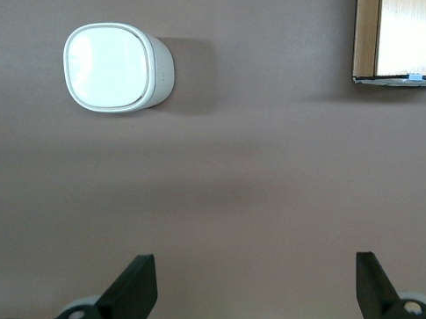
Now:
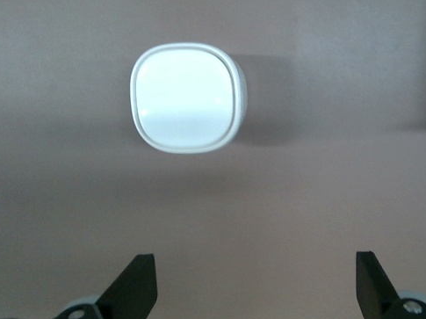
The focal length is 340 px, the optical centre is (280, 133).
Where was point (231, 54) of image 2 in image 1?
[160, 37]
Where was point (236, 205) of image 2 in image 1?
[169, 167]
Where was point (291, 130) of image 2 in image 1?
[213, 102]
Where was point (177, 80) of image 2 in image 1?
[101, 53]
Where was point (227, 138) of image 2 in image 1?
[143, 100]
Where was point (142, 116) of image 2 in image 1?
[74, 83]
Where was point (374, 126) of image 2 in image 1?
[284, 98]
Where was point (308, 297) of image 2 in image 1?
[234, 248]
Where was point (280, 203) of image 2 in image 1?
[207, 165]
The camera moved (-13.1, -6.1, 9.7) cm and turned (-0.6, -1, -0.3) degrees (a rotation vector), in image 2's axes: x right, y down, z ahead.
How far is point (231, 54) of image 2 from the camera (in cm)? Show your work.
Match in image 1: (160, 37)
Lens distortion: small
With the camera's turn undone = (160, 37) rotated by (0.6, 1, 0.3) degrees = (167, 33)
Shift in x = 167 - 231 = -64 px
Pixels from centre = 167 - 280 = -113 px
Depth = (focal length · move right - pixels from centre · move ahead) / shift = (340 · (-13.1) - (-113) · 9.7) / (-64) = (-4454 - (-1096.1)) / (-64) = -3357.9 / (-64) = 52.5 cm
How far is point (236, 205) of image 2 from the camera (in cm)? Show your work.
Match in image 1: (169, 167)
Lens distortion: small
With the camera's turn undone = (169, 167) rotated by (0.6, 1, 0.3) degrees = (175, 163)
Shift in x = 175 - 236 = -61 px
Pixels from centre = 175 - 280 = -105 px
Depth = (focal length · move right - pixels from centre · move ahead) / shift = (340 · (-13.1) - (-105) · 9.7) / (-61) = (-4454 - (-1018.5)) / (-61) = -3435.5 / (-61) = 56.3 cm
